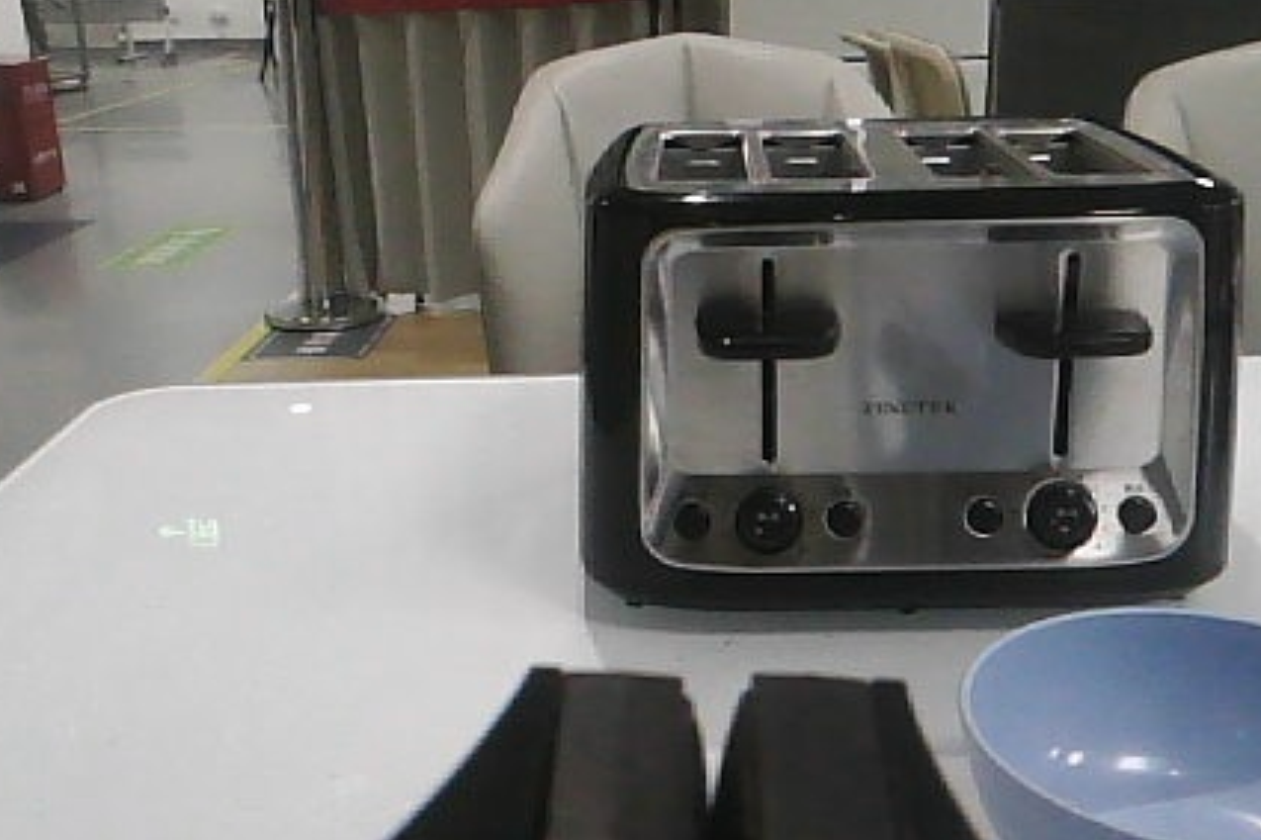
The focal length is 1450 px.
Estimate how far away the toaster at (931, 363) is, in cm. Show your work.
Actual size: about 25.3 cm
Endpoints: (583, 363), (1232, 363)
Size in pixels = 1232 - 583 = 649 px
Depth = focal length * actual size / size in pixels = 1450 * 25.3 / 649 = 56.5 cm
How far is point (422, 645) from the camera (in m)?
0.584
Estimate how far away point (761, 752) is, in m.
0.103
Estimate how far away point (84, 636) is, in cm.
59.8
